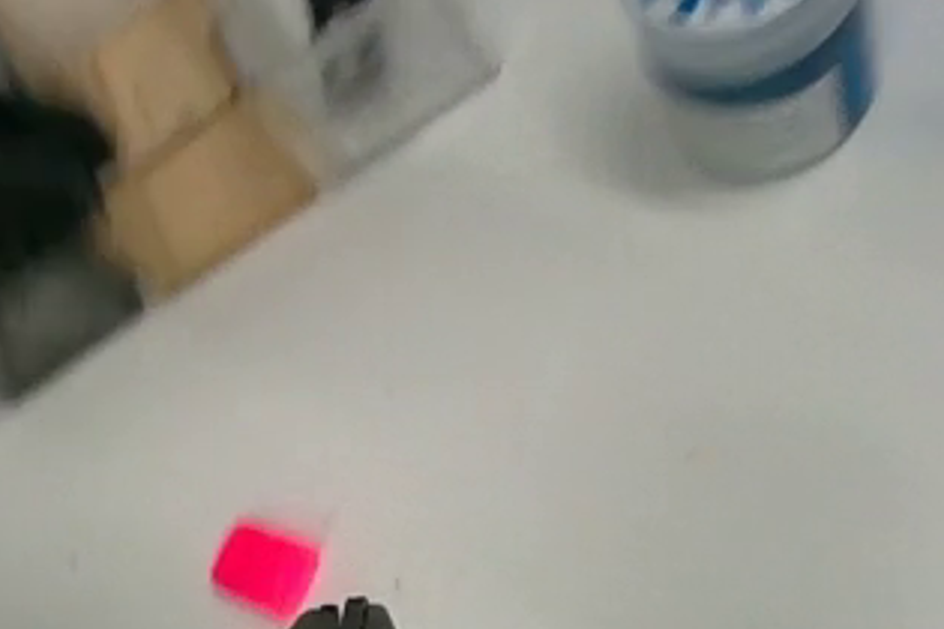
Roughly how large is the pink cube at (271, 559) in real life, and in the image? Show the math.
True size ≈ 3.1 cm
Opposite edges: (246, 609), (288, 526)
Size in the image = sqrt((288 - 246)^2 + (609 - 526)^2) = 93 px
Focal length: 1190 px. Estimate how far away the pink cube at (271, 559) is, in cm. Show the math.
Depth = focal length * true size / size in the image = 1190 * 3.1 / 93 = 39.7 cm
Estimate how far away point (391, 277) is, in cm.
42.9
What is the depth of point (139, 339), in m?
0.47
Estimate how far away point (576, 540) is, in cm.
36.5
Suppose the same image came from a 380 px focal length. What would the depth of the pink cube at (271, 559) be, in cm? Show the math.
Depth = focal length * true size / size in the image = 380 * 3.1 / 93 = 12.7 cm
